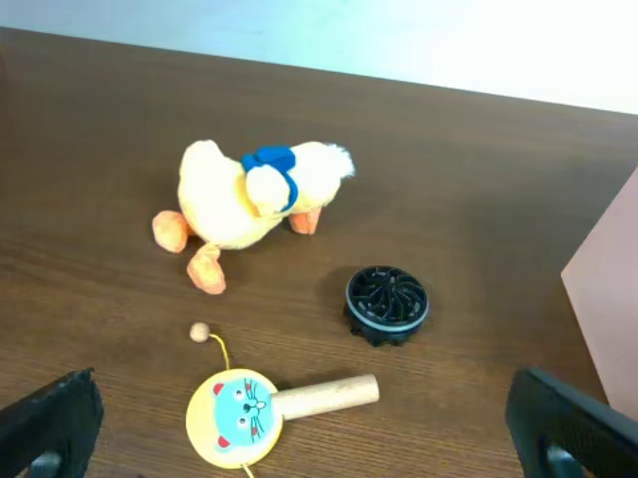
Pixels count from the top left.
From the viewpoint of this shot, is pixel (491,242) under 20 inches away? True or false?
True.

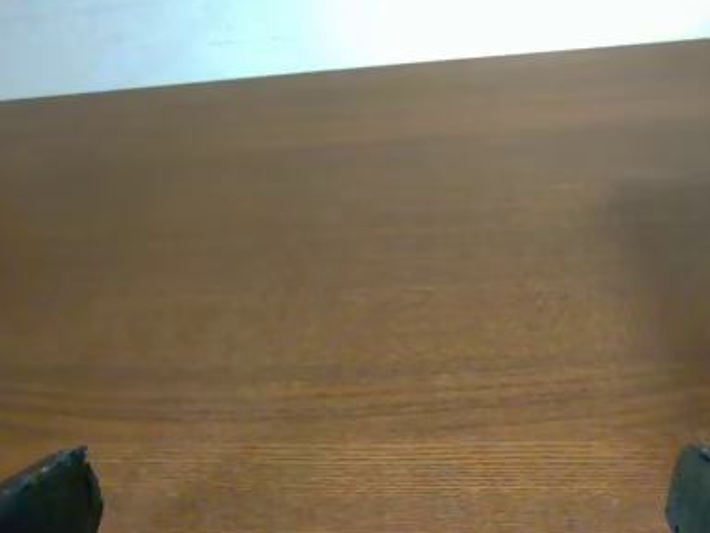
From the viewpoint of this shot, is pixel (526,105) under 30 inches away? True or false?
True.

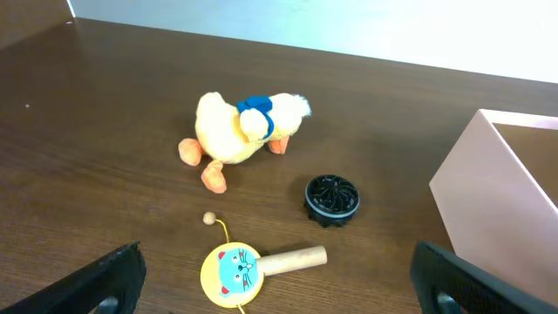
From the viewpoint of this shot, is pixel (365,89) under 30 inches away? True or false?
True.

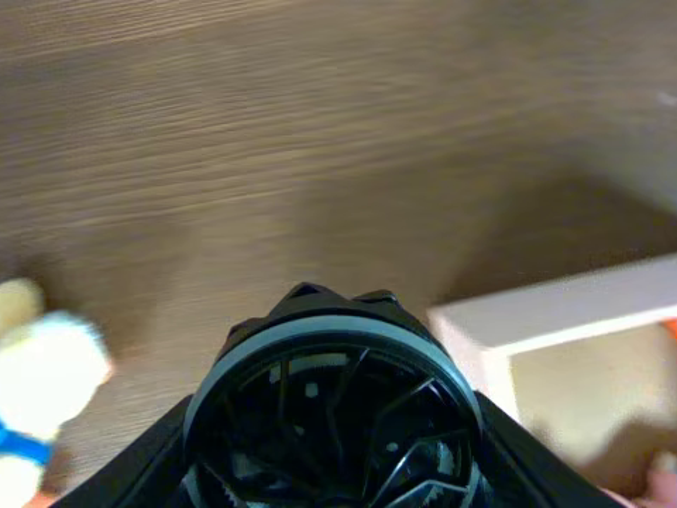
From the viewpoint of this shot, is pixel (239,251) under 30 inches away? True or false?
True.

